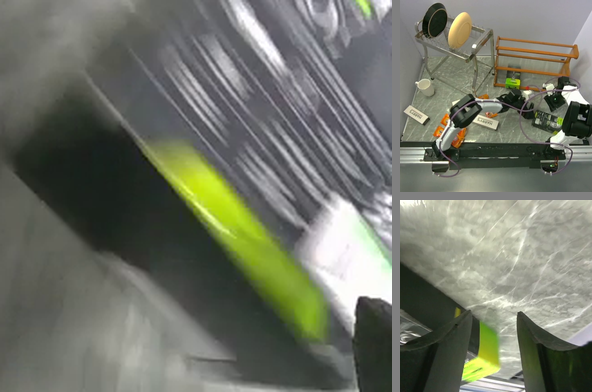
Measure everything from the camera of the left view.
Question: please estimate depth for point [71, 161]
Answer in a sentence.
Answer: Point [71, 161] lies at roughly 7in from the camera.

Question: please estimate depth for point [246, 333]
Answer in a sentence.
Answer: Point [246, 333] lies at roughly 7in from the camera.

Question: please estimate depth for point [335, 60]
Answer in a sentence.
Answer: Point [335, 60] lies at roughly 7in from the camera.

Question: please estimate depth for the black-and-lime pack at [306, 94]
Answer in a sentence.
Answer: The black-and-lime pack at [306, 94] lies at roughly 7in from the camera.

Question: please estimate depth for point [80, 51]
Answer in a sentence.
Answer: Point [80, 51] lies at roughly 8in from the camera.

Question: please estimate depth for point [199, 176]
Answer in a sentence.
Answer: Point [199, 176] lies at roughly 6in from the camera.

